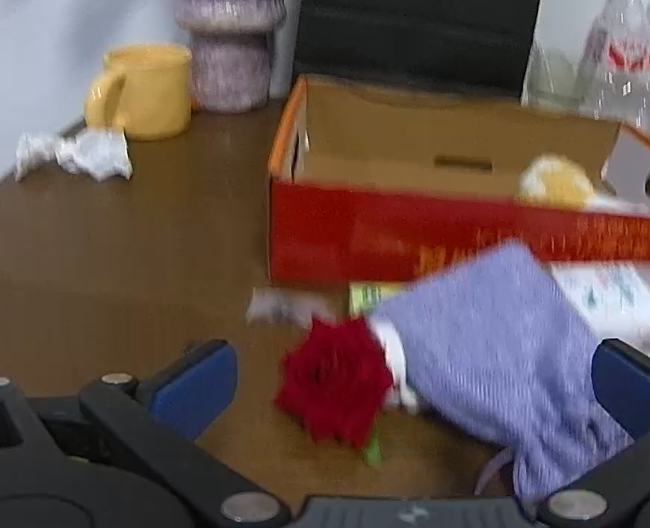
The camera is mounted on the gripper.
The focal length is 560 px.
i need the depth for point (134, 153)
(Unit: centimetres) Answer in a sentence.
Point (134, 153) sits about 50.1 centimeters away.
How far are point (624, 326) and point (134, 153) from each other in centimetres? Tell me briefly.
roughly 43.6 centimeters
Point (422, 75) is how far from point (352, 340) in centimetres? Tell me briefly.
Roughly 41.9 centimeters in a straight line.
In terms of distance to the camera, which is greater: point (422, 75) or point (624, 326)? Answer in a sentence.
My answer is point (422, 75).
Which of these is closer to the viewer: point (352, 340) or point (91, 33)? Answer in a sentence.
Point (352, 340) is closer to the camera.
